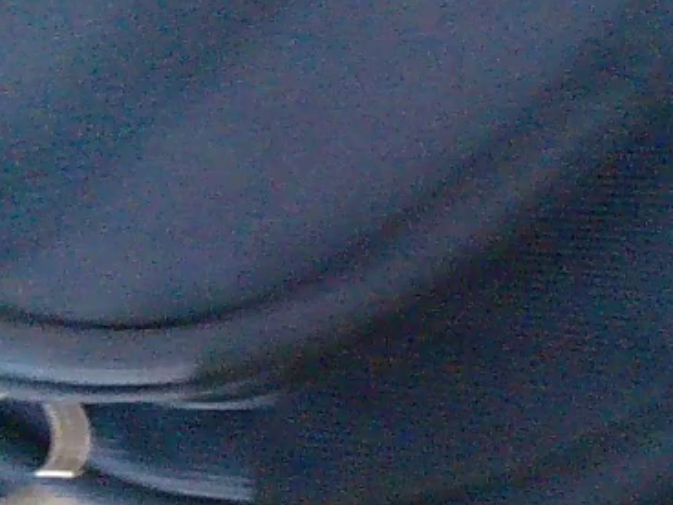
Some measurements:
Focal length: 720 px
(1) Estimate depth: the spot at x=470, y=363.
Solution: 12.0 cm
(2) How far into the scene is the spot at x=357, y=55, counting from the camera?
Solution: 12.0 cm
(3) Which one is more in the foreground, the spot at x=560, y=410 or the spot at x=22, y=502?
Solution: The spot at x=560, y=410
